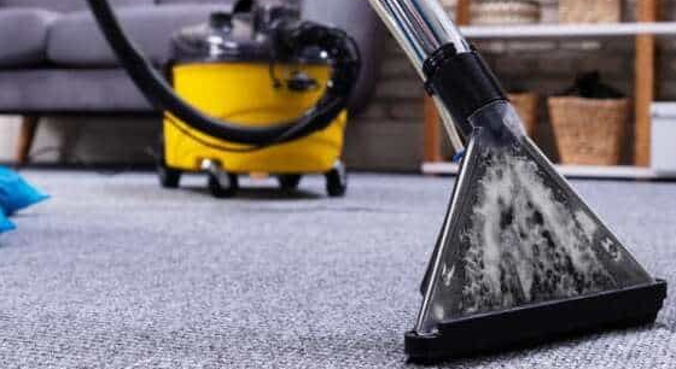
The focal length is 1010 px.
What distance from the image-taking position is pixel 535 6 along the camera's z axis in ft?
9.55

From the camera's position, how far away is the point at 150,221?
4.75 ft

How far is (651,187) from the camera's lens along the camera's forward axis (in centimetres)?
242

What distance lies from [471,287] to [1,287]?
0.44 meters

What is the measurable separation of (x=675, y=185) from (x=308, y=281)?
6.12ft

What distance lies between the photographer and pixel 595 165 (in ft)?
9.00

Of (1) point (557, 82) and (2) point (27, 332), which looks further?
(1) point (557, 82)

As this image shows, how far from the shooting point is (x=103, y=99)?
2.92m

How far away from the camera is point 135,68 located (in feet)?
5.28

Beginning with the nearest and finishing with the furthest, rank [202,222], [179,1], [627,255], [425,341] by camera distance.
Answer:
[425,341], [627,255], [202,222], [179,1]

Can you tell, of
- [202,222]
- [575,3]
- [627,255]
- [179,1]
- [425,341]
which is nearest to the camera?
[425,341]

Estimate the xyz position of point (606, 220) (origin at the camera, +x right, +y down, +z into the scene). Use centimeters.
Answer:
(40, 5, 153)

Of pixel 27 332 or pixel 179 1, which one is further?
pixel 179 1

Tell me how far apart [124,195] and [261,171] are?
27 cm

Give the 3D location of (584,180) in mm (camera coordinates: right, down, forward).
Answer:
(671, -12, 2753)

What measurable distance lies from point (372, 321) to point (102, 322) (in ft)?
0.62

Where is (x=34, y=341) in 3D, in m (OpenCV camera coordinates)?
(-0.19, 0.10, 0.63)

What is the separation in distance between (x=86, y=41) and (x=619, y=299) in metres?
2.43

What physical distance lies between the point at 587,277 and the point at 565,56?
2.63m

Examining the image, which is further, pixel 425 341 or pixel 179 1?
pixel 179 1

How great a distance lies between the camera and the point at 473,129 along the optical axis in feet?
2.13

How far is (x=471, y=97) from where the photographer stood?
66 cm

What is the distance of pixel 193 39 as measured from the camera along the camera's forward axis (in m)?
2.02
